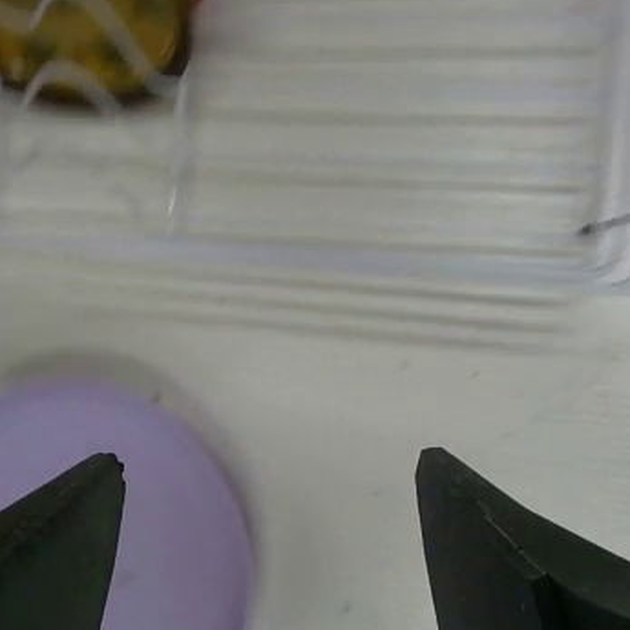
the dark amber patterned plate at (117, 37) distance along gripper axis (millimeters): 248
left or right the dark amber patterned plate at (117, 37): left
